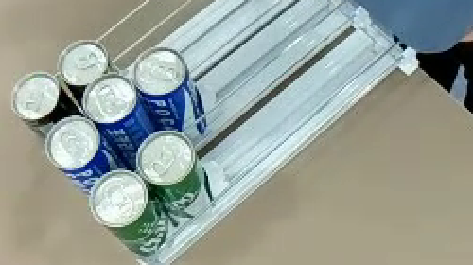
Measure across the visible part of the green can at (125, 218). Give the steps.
Real size ≈ 4.5 cm
Endpoints: (112, 232), (148, 196)
Size in pixels = √((148 − 112)² + (232 − 196)²) = 51 px
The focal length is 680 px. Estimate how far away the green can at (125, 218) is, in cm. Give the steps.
Depth = focal length × real size / size in pixels = 680 × 4.5 / 51 = 60.0 cm
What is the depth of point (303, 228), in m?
0.701
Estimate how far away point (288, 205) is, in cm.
71.1
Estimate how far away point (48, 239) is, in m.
0.703
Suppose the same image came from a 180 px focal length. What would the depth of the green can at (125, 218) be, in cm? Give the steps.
Depth = focal length × real size / size in pixels = 180 × 4.5 / 51 = 15.9 cm
